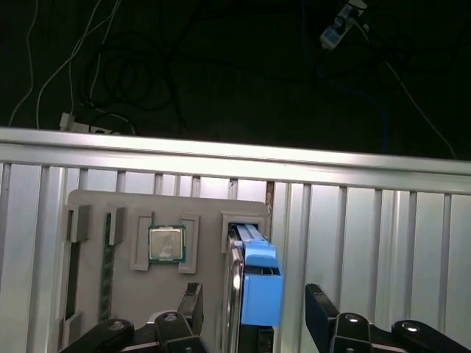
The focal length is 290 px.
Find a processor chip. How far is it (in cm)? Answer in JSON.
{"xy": [165, 238], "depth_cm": 28.9}
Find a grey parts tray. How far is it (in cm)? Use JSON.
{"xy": [144, 288], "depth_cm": 29.9}
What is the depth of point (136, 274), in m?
0.298
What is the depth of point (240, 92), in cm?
115.9
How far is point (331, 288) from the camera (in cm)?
31.4
